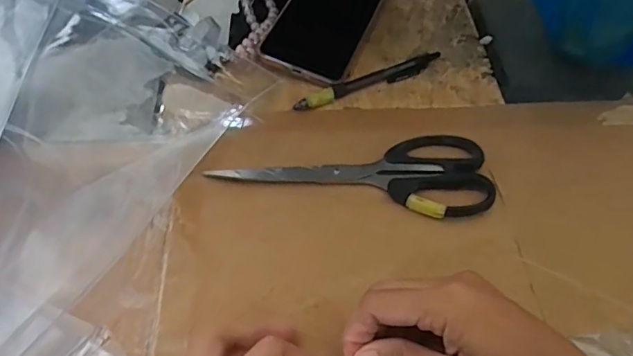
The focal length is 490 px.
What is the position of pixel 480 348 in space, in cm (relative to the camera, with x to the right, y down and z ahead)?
(7.1, 7.4, 21.2)

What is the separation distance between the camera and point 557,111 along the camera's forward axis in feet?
1.31

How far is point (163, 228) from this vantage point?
0.32 m

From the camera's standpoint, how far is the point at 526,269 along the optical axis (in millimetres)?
308

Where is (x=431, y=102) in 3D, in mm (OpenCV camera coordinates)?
(95, -62, 403)

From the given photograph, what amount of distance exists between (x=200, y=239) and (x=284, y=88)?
0.489ft

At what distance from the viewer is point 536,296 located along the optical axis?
11.73 inches

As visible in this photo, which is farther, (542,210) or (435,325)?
(542,210)

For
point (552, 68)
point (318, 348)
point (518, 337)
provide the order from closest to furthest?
1. point (518, 337)
2. point (318, 348)
3. point (552, 68)

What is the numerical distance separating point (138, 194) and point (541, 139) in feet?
0.98

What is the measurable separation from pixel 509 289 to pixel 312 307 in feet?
0.40

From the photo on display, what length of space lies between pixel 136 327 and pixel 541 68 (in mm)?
384

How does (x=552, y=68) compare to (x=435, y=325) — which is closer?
(x=435, y=325)

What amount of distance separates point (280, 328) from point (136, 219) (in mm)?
126

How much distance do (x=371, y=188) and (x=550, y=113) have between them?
17.1cm

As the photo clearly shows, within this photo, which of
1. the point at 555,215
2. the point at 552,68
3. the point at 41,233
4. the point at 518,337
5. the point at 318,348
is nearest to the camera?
the point at 518,337

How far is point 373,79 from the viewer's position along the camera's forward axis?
1.366 feet

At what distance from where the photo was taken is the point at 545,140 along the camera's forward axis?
376mm

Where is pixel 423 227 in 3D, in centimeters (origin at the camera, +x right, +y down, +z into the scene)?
(7.1, 3.3, 32.5)

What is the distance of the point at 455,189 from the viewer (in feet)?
1.09

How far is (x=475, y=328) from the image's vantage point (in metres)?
0.21

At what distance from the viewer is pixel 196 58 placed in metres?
0.40
